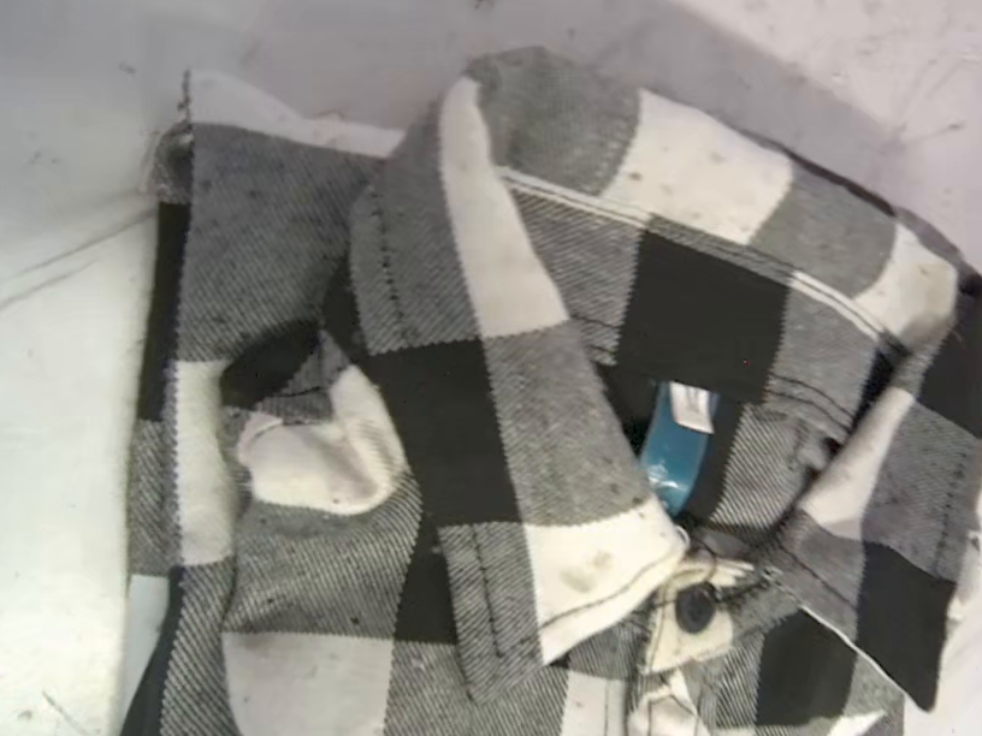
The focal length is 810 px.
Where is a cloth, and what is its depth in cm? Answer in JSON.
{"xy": [447, 647], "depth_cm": 15.9}
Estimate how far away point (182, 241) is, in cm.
14.8
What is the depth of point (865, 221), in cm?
18.3
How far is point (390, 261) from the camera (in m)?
0.135
